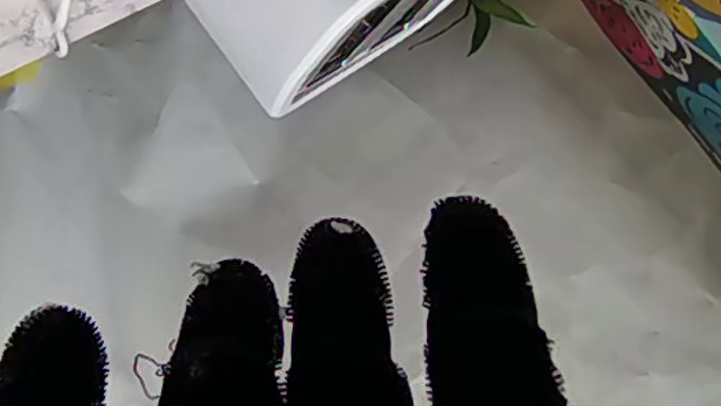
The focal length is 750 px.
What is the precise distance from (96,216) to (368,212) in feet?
1.130

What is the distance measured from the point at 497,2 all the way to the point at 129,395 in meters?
0.764

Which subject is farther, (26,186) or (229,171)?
(229,171)

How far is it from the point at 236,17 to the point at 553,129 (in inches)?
32.44

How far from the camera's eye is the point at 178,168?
0.972 meters

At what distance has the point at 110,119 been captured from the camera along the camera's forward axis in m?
0.958

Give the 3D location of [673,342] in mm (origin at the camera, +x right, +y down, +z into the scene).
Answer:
(416, 183, 1023)

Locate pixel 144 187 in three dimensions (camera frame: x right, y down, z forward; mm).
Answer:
(-278, -21, 956)

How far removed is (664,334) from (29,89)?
2.869ft

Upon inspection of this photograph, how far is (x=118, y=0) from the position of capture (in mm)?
596

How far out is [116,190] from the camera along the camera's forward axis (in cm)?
93.9

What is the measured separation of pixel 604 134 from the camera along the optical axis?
1.118 metres

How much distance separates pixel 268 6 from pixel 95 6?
341 mm

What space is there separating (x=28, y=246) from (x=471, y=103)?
0.612 m

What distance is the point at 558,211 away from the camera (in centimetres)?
104.2

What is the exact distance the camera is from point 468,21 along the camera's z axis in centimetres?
112.2

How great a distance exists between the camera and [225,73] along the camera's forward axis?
1.007 m

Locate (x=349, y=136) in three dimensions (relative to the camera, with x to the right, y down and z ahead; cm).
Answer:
(-1.6, -9.4, 103.2)

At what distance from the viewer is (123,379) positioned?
0.874 meters
